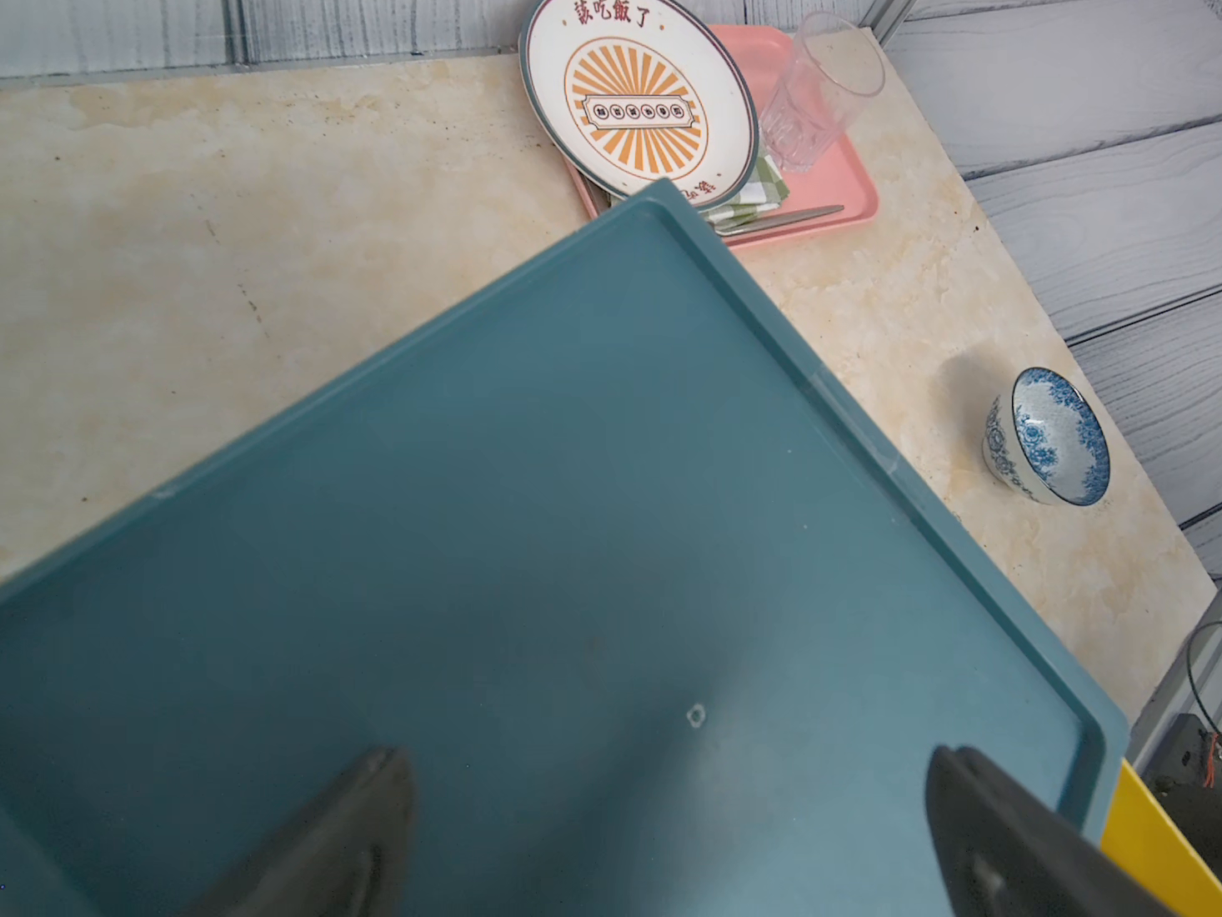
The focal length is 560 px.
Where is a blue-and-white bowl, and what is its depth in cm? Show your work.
Position in the image: (1064, 446)
Edges: (999, 397), (1104, 494)
Span in the image = sqrt((1104 - 999)^2 + (494 - 397)^2) = 143 px
Actual span ≈ 12.1 cm
Depth = focal length * actual span / span in the image = 560 * 12.1 / 143 = 47.4 cm
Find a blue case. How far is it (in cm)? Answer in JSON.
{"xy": [586, 523], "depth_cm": 12.1}
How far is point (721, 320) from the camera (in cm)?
15.0
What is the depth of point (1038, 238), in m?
0.636
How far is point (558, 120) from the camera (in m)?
0.405
